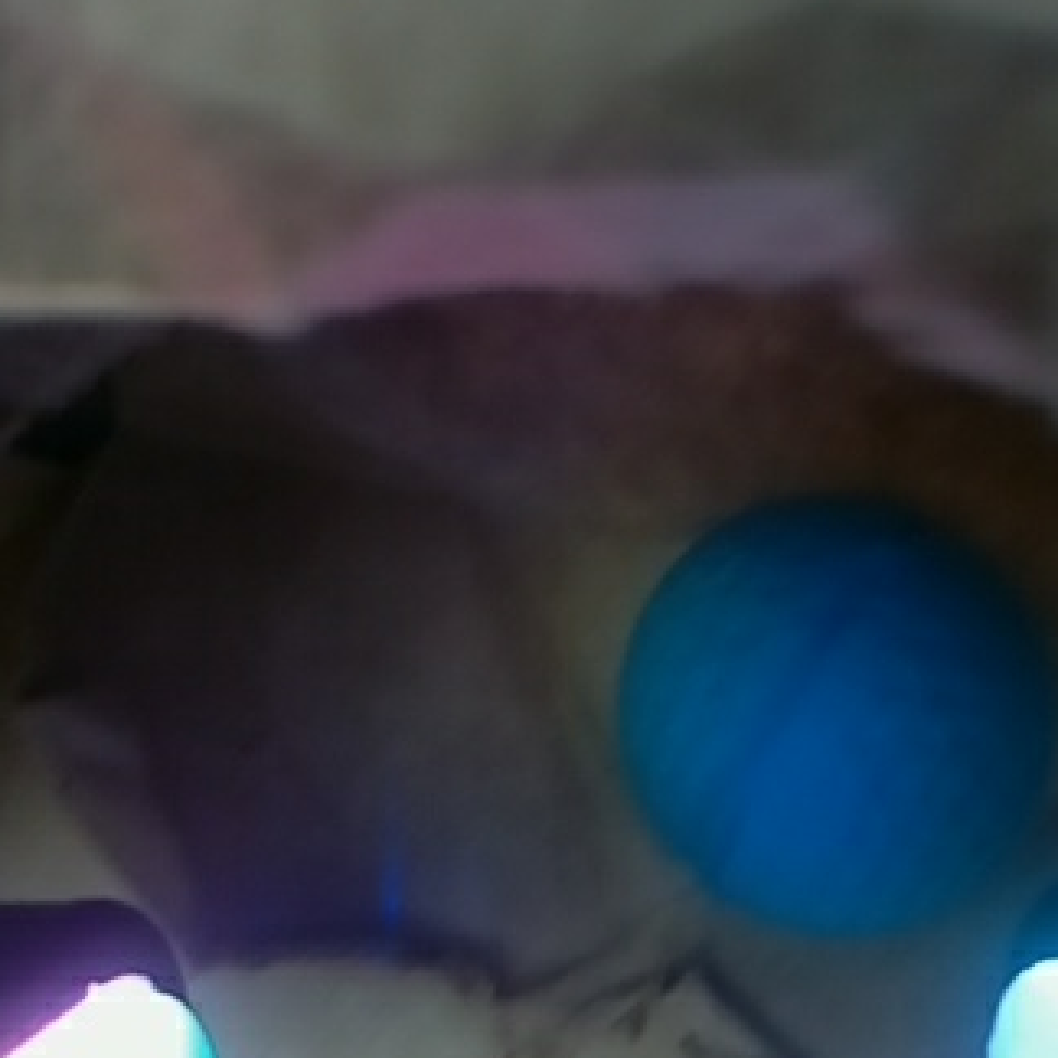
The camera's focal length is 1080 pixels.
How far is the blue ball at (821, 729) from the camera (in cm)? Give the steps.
Physical size ≈ 3.7 cm
Endpoints: (688, 863), (985, 565)
Apparent size = √((985 − 688)² + (863 − 565)²) = 421 px
Depth = focal length × physical size / apparent size = 1080 × 3.7 / 421 = 9.5 cm
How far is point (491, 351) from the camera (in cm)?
11.3
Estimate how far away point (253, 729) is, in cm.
11.4
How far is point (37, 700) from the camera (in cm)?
11.4
